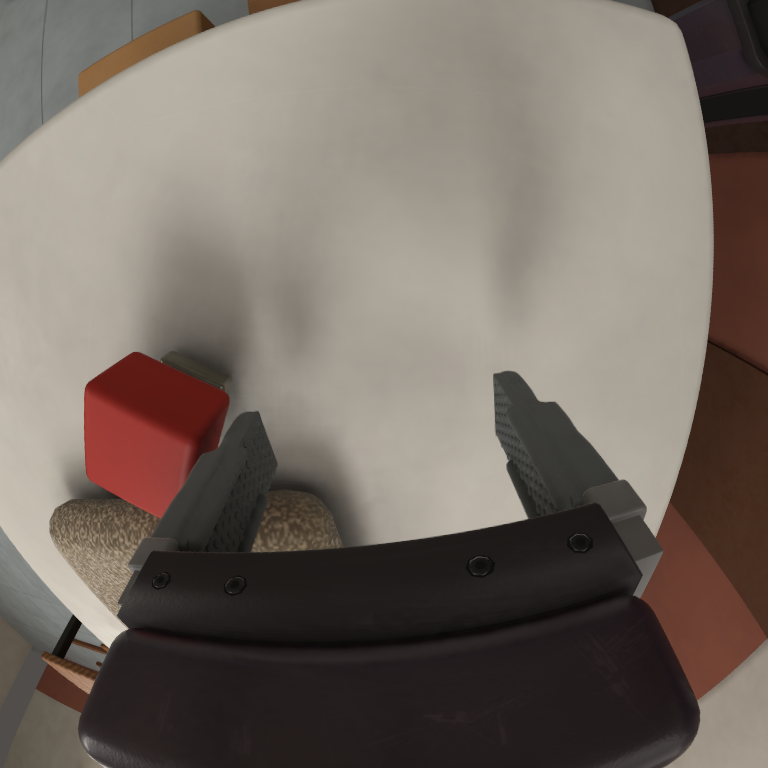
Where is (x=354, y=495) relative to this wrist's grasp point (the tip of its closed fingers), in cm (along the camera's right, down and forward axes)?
(-1.6, 5.1, 6.8)

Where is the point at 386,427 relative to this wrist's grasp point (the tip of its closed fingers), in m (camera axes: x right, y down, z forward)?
(0.004, 0.008, 0.048)

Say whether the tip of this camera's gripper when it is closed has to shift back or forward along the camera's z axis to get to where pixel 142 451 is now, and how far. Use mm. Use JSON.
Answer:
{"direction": "back", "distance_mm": 27}

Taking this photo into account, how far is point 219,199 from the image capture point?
0.151 m

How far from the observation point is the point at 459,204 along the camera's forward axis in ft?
0.507

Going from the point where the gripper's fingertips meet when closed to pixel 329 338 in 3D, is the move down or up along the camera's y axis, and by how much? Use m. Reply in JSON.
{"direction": "up", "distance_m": 0.038}

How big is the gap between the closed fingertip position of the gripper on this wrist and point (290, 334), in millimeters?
64

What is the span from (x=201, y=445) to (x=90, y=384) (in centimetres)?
5.3

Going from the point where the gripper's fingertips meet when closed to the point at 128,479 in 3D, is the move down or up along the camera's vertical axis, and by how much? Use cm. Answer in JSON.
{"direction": "down", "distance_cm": 2.5}

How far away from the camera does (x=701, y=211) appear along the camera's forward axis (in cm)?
14.8

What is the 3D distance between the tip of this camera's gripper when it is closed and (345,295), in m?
0.062

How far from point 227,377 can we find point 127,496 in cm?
7.8

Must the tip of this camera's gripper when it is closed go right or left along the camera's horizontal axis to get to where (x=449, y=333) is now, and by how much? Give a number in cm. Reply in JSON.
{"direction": "right", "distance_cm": 3.4}

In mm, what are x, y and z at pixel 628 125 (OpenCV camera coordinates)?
(125, -132, 132)

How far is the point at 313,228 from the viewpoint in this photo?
0.159 metres

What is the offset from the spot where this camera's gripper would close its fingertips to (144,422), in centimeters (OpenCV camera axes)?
(-8.7, -0.1, -3.2)

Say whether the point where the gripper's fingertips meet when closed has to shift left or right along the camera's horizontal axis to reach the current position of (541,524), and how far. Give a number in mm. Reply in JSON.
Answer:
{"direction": "right", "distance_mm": 30}

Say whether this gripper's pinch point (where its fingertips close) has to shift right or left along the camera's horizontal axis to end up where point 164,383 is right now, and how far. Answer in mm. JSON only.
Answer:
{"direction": "left", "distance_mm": 90}

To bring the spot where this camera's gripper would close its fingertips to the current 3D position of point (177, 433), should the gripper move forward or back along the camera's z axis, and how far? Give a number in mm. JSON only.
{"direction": "back", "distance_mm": 29}

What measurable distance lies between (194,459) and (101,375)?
0.174ft
